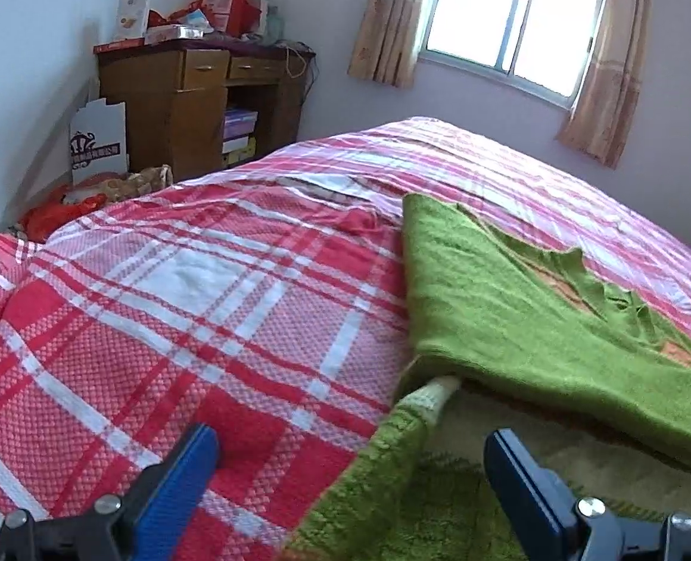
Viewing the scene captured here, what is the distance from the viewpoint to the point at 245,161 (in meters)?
1.776

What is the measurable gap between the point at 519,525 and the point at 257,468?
7.6 cm

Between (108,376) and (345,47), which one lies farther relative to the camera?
(345,47)

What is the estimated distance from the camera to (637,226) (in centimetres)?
71.6

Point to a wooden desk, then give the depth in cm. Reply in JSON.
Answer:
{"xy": [192, 98], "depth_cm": 119.0}

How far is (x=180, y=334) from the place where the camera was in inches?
5.11

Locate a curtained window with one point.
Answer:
(508, 15)

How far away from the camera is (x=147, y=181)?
45.25 inches

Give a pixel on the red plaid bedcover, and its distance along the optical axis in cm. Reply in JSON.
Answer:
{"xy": [167, 318], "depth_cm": 13.6}

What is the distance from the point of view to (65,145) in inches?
44.70

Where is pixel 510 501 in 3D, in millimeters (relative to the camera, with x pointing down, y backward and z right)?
(56, -75, 43)

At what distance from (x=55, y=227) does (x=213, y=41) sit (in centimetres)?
89.3

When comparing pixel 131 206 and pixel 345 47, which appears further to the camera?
pixel 345 47

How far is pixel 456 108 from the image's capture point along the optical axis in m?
1.757

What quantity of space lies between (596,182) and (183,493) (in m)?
2.157

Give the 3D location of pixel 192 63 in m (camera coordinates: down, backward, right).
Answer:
(-0.824, -1.100, -0.555)

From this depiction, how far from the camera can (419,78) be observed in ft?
5.739

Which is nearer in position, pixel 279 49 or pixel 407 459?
pixel 407 459

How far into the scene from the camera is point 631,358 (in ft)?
0.561

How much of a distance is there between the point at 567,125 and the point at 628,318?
1.811 meters
